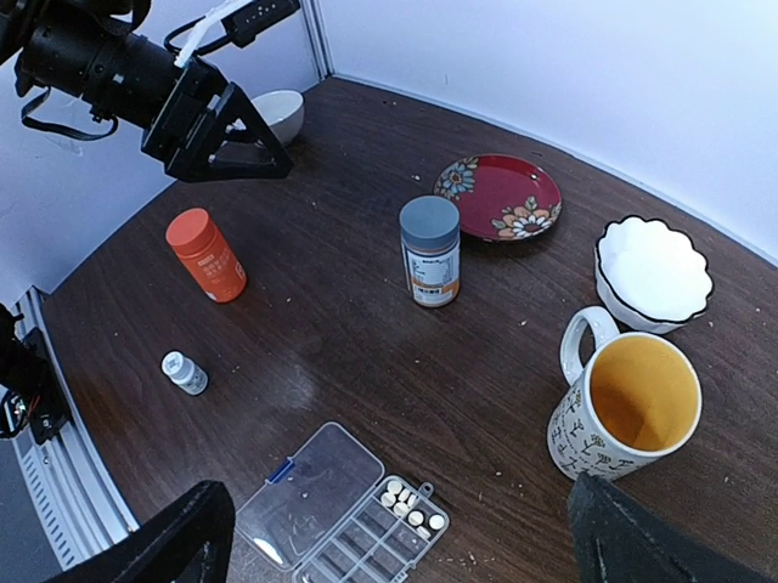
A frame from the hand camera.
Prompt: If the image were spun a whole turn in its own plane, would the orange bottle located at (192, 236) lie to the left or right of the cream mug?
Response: left

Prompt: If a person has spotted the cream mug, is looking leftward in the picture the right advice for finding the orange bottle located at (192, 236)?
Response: yes

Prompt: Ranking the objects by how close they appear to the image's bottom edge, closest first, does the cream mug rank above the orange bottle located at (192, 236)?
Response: yes

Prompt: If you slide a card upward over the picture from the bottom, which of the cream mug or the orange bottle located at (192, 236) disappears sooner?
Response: the cream mug

